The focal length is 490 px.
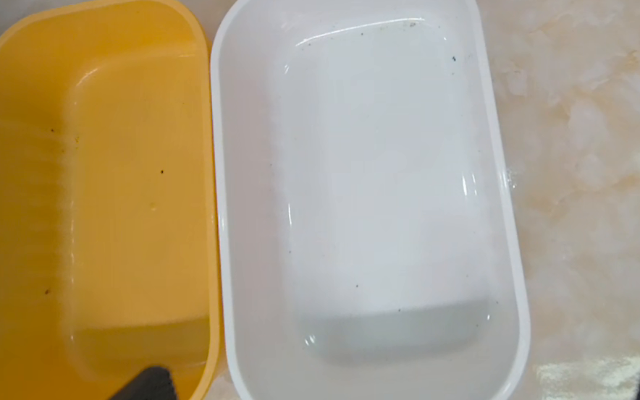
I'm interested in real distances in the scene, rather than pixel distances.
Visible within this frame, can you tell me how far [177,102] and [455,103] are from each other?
20.5 centimetres

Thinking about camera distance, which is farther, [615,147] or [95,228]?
[95,228]

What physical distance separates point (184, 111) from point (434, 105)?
7.25 inches

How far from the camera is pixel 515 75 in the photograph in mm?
304

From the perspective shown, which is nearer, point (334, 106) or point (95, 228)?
point (334, 106)

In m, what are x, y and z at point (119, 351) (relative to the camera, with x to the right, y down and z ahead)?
(-0.133, 0.093, 0.383)

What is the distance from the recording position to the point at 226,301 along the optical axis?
0.289 m

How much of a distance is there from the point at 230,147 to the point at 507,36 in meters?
0.194

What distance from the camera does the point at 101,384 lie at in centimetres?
37.9

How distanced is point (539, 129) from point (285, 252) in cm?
18.7

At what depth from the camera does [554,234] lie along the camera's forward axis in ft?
0.966

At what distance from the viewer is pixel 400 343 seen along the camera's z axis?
32.2 cm

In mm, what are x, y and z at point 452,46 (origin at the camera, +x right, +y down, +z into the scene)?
(91, -99, 315)

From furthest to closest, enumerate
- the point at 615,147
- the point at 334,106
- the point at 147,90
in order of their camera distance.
1. the point at 147,90
2. the point at 334,106
3. the point at 615,147

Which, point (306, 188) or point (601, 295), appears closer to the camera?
point (601, 295)

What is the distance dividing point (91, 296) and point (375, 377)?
0.211 metres

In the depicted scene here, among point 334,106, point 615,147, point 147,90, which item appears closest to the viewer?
point 615,147

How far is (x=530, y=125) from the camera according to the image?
300 mm

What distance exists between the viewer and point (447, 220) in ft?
1.029

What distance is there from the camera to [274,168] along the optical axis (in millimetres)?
347

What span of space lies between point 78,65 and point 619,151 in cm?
38.9

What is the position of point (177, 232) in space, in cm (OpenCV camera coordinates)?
(-9.6, 1.8, 37.3)

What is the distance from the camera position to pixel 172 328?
0.372 meters
